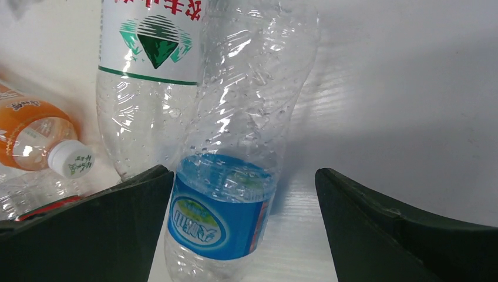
Which side of the blue-labelled bottle located at (260, 34), right or left as the camera sees it, would you poke so that it slides closer to the orange bottle located at (40, 145)?
right
If the orange bottle located at (40, 145) and the blue-labelled bottle located at (260, 34) traded places, would the orange bottle located at (40, 145) end up to the left or right of the blue-labelled bottle located at (260, 34)?
right
